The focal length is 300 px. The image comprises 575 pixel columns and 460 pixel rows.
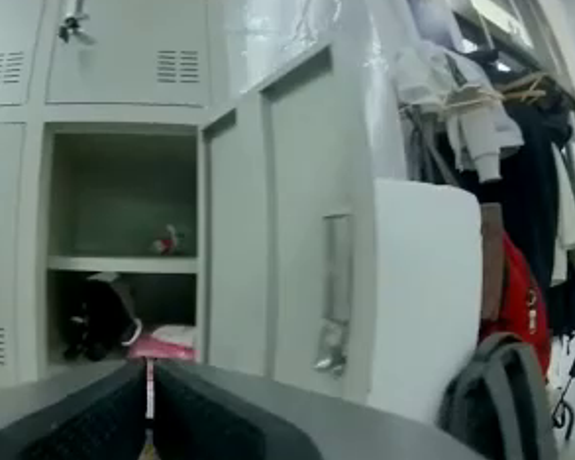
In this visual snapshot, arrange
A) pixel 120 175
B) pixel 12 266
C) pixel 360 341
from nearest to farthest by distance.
1. pixel 360 341
2. pixel 12 266
3. pixel 120 175

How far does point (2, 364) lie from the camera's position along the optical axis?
26.9 centimetres

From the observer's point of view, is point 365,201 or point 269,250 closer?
point 365,201

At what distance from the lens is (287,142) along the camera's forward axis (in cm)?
31.2

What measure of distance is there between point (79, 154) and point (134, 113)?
0.566 feet

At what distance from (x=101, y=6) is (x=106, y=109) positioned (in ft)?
0.680

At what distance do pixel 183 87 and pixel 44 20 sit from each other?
27.9 cm

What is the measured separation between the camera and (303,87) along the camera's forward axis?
0.290 m

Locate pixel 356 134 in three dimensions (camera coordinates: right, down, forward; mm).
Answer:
(59, -76, 253)

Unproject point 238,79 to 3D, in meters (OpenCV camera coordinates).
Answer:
(-0.066, -0.249, 0.466)

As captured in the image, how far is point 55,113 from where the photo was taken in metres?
0.322

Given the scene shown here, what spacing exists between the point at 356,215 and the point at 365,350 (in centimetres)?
10.5

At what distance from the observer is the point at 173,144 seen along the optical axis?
491 mm

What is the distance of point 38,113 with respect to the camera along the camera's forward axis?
0.309 meters

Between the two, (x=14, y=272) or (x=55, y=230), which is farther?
(x=55, y=230)

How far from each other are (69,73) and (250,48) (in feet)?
1.046

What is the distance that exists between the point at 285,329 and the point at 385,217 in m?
0.274

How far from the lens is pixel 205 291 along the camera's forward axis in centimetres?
40.7

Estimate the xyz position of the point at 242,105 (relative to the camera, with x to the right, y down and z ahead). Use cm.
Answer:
(-4.7, -15.2, 35.0)

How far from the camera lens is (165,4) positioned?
1.351 ft

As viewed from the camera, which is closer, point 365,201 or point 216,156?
point 365,201

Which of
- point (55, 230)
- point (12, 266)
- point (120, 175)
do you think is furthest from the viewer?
point (120, 175)

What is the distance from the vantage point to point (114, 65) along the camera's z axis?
367 millimetres
